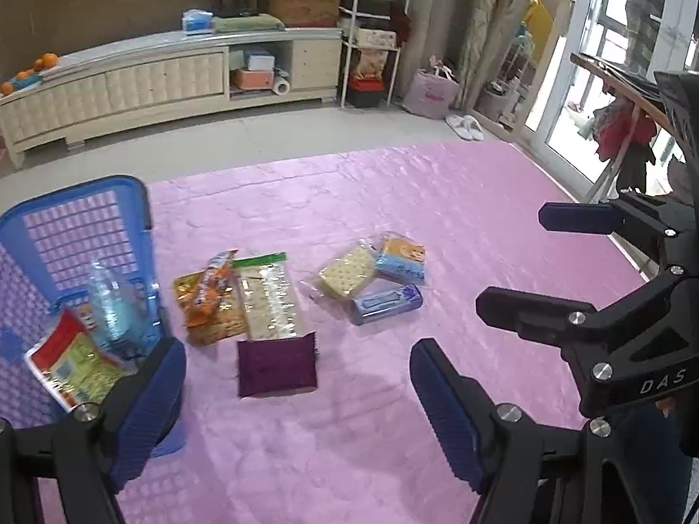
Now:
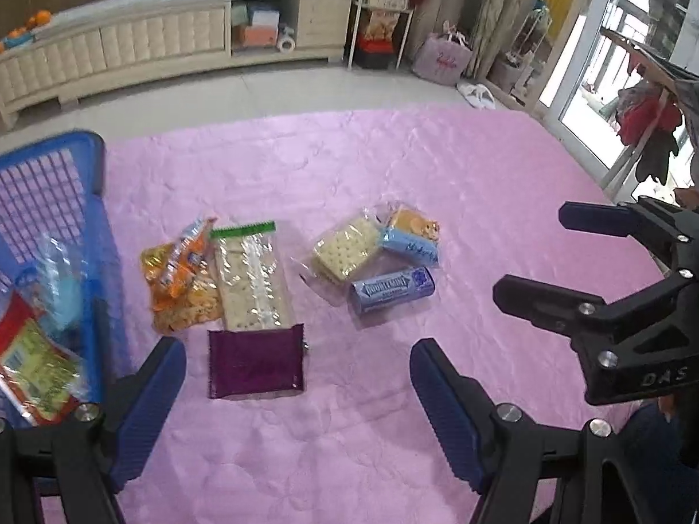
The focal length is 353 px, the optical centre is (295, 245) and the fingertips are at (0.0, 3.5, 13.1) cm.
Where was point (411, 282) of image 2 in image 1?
[402, 297]
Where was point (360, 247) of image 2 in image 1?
[358, 270]
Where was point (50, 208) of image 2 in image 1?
[93, 241]
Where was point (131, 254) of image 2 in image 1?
[164, 282]
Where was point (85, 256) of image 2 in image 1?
[136, 280]
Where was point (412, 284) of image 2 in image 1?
[403, 298]
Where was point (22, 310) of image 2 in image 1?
[72, 326]
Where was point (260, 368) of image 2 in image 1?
[280, 370]
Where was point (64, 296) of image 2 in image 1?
[117, 313]
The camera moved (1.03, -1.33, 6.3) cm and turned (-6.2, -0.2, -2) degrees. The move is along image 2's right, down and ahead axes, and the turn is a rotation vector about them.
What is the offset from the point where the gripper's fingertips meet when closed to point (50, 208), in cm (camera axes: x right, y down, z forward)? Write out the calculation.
In image 1: (93, 241)
Lens distortion: too large to triangulate
Estimated depth ≈ 26.4 cm
Right of the camera ≈ -22.4 cm
Down from the camera ≈ -3.3 cm
From the fingertips = (right, down, depth) - fingertips = (-22.4, -3.3, 26.4) - (0.0, 3.5, 13.1) = (-22.4, -6.8, 13.3) cm
Is that point where the fingertips would close? no
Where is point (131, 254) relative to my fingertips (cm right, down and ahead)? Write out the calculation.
In image 1: (164, 282)
Lens distortion: too large to triangulate
Estimated depth ≈ 31.3 cm
Right of the camera ≈ -15.8 cm
Down from the camera ≈ 0.9 cm
From the fingertips = (right, down, depth) - fingertips = (-15.8, 0.9, 31.3) - (0.0, 3.5, 13.1) = (-15.8, -2.6, 18.2) cm
Is that point where the fingertips would close? no
